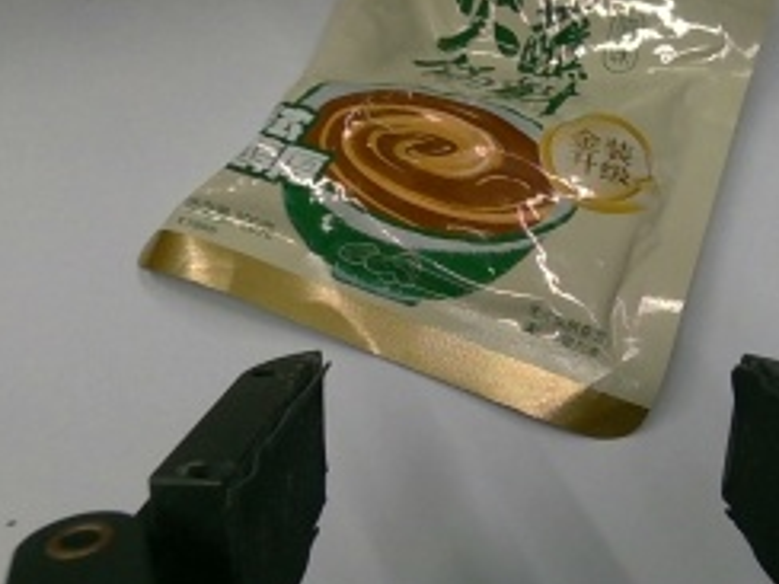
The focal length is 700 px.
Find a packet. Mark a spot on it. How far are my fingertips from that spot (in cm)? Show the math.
Where the fingertips would meet: at (513, 388), depth ≈ 11.2 cm
Packet: at (458, 209), depth ≈ 16.9 cm
Forward = object depth - fingertip depth = 16.9 - 11.2 = 5.7 cm
Right of the fingertips ≈ -0.9 cm
Down from the fingertips ≈ -4.0 cm
Total distance = √(forward² + right² + down²) = √(5.7² + (-0.9)² + (-4.0)²) = 7.0 cm
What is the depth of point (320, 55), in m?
0.209
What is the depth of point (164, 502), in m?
0.066
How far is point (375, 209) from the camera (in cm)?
17.0
